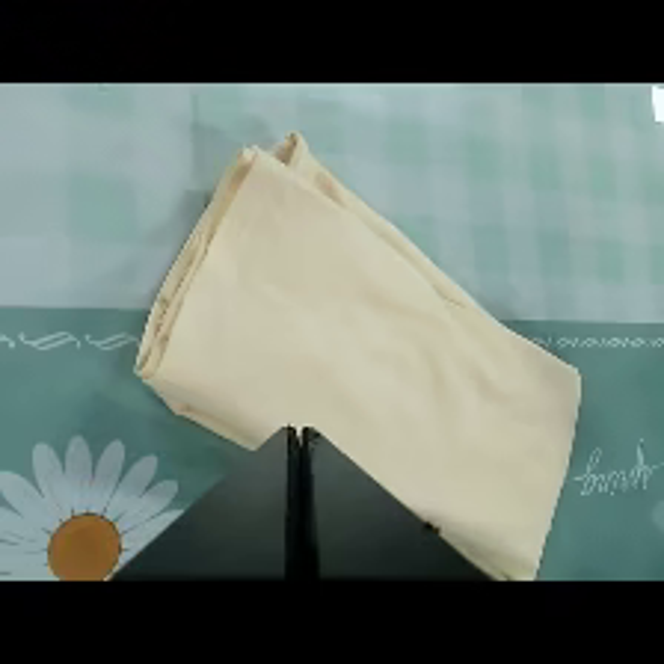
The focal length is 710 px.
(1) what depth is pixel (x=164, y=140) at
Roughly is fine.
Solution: About 0.43 metres
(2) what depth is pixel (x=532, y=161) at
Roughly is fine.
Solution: About 0.61 metres
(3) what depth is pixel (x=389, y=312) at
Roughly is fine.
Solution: About 0.46 metres
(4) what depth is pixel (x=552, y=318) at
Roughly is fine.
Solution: About 0.59 metres
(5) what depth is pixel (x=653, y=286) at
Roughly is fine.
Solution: About 0.67 metres
